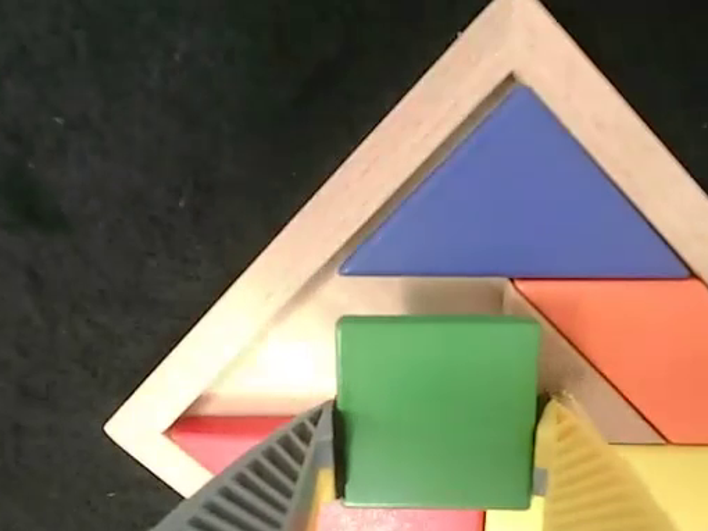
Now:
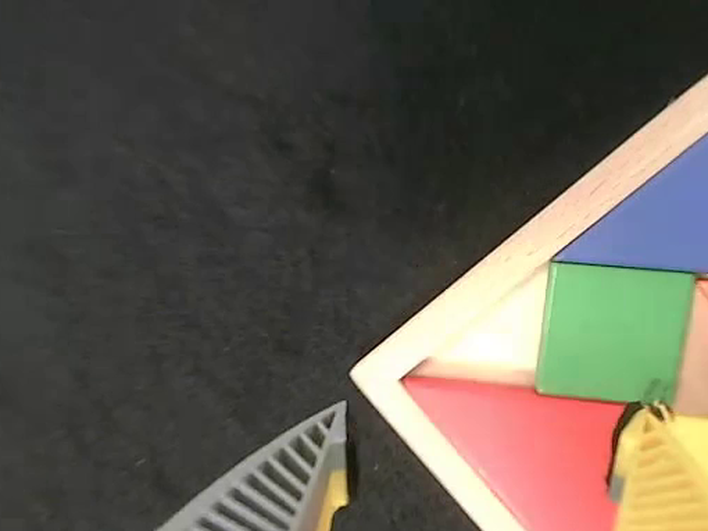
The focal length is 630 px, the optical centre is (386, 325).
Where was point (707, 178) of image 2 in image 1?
[510, 143]
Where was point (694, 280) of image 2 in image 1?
[514, 282]
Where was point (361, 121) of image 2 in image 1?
[50, 95]
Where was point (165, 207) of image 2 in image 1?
out of view
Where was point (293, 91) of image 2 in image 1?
out of view
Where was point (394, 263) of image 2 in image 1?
[140, 281]
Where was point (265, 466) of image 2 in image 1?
on the gripper
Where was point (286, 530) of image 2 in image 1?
on the gripper
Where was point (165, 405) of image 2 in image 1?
out of view
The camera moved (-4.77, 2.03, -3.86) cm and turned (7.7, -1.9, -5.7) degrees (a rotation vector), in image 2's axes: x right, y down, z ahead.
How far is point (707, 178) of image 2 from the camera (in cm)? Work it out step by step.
Same point in image 1: (510, 143)
Lens distortion: small
Without the rotation = (510, 143) rotated by (-7.7, 1.9, 5.7) degrees = (541, 245)
Disparity in x = 541 - 707 = -166 px
Pixels from centre = 541 - 386 = 155 px
Depth = (focal length * move right - pixels from centre * move ahead) / disparity = (630 * (-4.77) - 155 * (-3.86)) / (-166) = (-3005.1 - (-598.3)) / (-166) = -2406.8 / (-166) = 14.5 cm
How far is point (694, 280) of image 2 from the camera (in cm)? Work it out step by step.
Same point in image 1: (514, 282)
Lens distortion: small
Without the rotation = (514, 282) rotated by (-7.7, 1.9, 5.7) degrees = (536, 381)
Disparity in x = 536 - 694 = -158 px
Pixels from centre = 536 - 386 = 150 px
Depth = (focal length * move right - pixels from centre * move ahead) / disparity = (630 * (-4.77) - 150 * (-3.86)) / (-158) = (-3005.1 - (-579)) / (-158) = -2426.1 / (-158) = 15.4 cm
